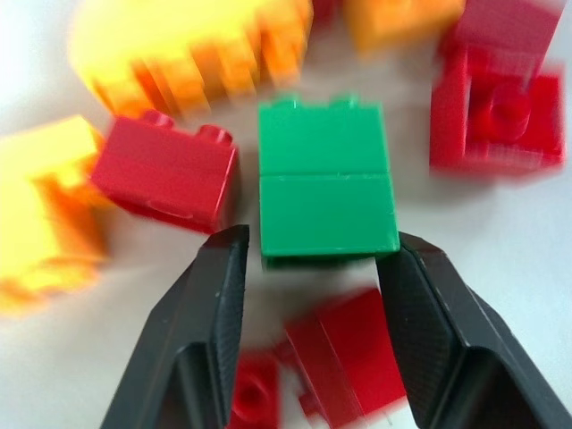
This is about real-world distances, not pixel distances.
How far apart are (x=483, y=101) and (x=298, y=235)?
0.073m

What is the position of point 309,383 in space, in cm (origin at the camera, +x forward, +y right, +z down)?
(8.9, 0.6, 4.3)

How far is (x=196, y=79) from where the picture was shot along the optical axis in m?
0.103

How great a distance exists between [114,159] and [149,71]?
2.9cm

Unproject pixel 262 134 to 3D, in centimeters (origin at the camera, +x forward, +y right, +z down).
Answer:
(9.3, -0.6, -2.1)

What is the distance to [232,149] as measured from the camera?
3.54 inches

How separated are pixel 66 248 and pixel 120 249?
20 mm

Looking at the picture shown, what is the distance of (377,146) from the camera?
9.1 cm

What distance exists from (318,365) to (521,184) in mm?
89

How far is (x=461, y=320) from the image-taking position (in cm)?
6.4

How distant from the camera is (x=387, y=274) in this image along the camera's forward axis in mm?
91

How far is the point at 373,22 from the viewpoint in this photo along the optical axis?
10.4 centimetres

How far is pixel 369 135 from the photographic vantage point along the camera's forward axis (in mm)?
92

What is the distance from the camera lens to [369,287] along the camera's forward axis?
3.99 inches

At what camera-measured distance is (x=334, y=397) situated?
0.286 feet

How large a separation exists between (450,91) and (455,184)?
30mm

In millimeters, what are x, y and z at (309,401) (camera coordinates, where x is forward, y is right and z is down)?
(92, 6, 49)

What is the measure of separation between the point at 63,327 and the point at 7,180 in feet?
0.146
